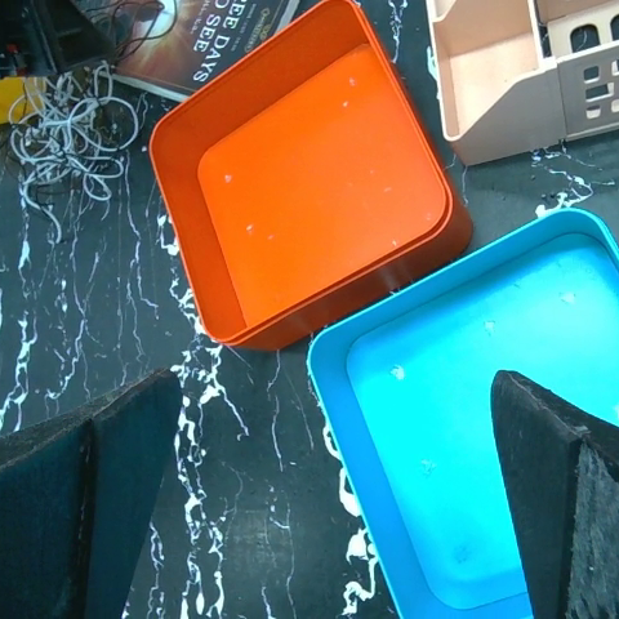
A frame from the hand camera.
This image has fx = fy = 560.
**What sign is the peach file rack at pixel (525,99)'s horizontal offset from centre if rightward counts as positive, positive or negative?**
positive

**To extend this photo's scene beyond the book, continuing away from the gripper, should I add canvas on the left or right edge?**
left

